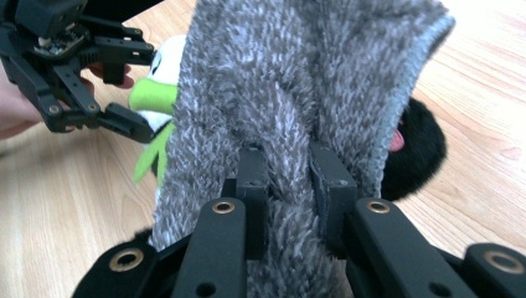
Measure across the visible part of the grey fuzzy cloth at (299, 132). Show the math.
Physical size ≈ 8.6 cm
Edges: (179, 87), (383, 164)
Size in pixels = √((383 − 179)² + (164 − 87)²) = 218 px
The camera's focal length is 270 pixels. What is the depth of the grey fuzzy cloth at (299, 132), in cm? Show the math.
Distance = focal length × physical size / size in pixels = 270 × 8.6 / 218 = 10.7 cm
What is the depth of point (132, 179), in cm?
27.0
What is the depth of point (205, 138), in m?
0.109
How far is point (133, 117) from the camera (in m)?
0.196
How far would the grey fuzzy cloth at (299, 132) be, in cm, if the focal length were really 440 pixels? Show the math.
Distance = focal length × physical size / size in pixels = 440 × 8.6 / 218 = 17.4 cm
